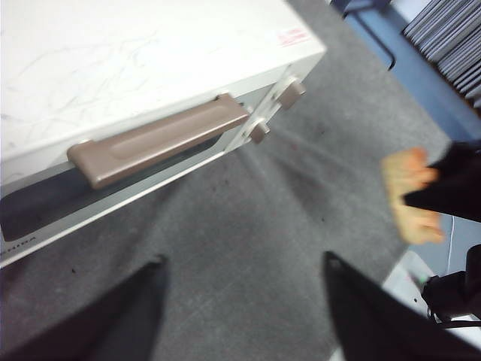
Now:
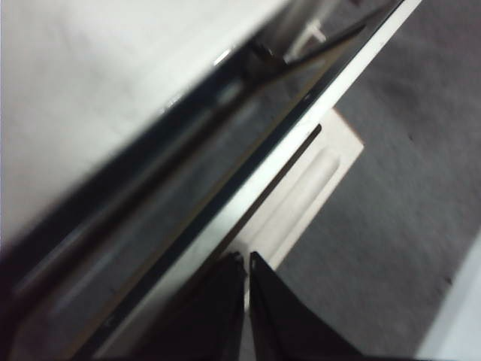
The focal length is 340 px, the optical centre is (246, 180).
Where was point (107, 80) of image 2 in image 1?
[148, 84]
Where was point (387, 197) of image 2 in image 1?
[294, 256]
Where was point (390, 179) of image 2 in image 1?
[298, 244]
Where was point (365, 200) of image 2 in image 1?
[277, 254]
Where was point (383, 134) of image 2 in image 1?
[298, 213]
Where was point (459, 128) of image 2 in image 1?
[353, 224]
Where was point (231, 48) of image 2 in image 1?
[206, 92]
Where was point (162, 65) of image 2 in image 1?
[174, 87]
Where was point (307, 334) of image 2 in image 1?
on the gripper
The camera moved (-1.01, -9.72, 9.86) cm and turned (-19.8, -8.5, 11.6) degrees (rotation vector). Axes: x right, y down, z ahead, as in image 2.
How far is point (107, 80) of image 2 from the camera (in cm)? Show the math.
In image 1: (148, 84)
Lens distortion: small
With the camera's turn undone = (148, 84) rotated by (19.8, 8.5, -11.6) degrees = (157, -34)
Shift in y = -34 - 80 = -114 px
Pixels from centre = -34 - 180 = -214 px
Depth = (focal length * move down - pixels from centre * move ahead) / shift = (340 * (-9.72) - (-214) * 9.86) / (-114) = (-3304.8 - (-2110.04)) / (-114) = -1194.76 / (-114) = 10.5 cm
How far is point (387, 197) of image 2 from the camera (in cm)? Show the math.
In image 1: (294, 256)
Lens distortion: small
With the camera's turn undone = (294, 256) rotated by (19.8, 8.5, -11.6) degrees = (349, 121)
Shift in y = 121 - 197 = -76 px
Pixels from centre = 121 - 180 = -59 px
Depth = (focal length * move down - pixels from centre * move ahead) / shift = (340 * (-9.72) - (-59) * 9.86) / (-76) = (-3304.8 - (-581.74)) / (-76) = -2723.06 / (-76) = 35.8 cm
